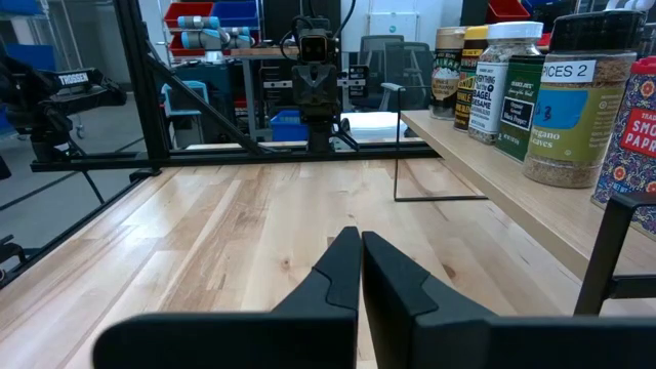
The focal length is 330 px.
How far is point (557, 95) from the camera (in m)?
0.205
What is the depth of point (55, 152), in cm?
73.6
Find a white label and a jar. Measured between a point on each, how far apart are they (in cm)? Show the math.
White label: at (561, 72), depth ≈ 20.0 cm
Jar: at (514, 36), depth ≈ 28.7 cm
Offset in the image plane ≈ 6.5 cm
Depth offset = 28.7 - 20.0 = 8.7 cm
Total distance = √(offset in the image plane² + depth offset²) = √(6.5² + 8.7²) = 10.9 cm
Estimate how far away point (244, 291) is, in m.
0.353
